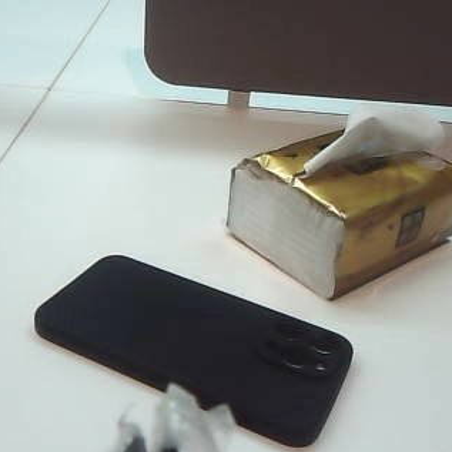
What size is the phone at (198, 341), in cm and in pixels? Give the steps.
Physical size ≈ 16.0 cm
Opposite edges: (67, 286), (334, 398)
Size in the image = √((334 − 67)² + (398 − 286)²) = 290 px
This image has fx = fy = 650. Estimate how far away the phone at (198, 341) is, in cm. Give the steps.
Depth = focal length × physical size / size in the image = 650 × 16.0 / 290 = 35.9 cm
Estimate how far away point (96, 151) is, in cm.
56.4
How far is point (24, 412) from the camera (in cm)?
30.0
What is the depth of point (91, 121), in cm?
62.4
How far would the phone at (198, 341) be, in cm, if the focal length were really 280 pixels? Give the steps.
Depth = focal length × physical size / size in the image = 280 × 16.0 / 290 = 15.4 cm
